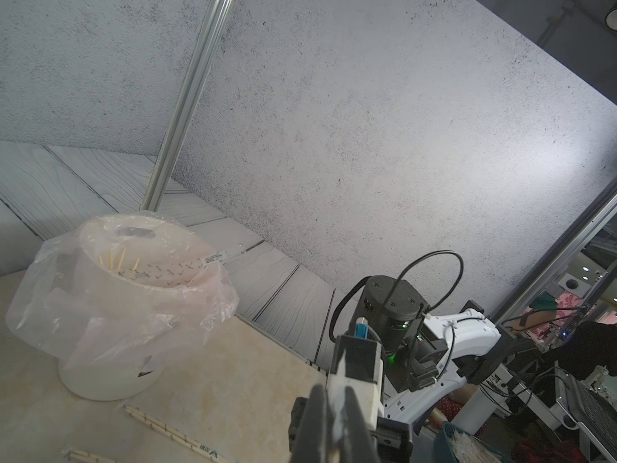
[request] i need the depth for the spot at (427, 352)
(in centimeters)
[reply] 29.2 cm
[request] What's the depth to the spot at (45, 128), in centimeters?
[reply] 49.3 cm
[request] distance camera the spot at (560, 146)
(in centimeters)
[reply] 57.8 cm
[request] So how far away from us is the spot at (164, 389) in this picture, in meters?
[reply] 0.493 m
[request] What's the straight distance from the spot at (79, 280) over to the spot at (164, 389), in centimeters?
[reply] 27.2 cm
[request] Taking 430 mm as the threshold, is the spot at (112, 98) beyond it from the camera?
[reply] yes
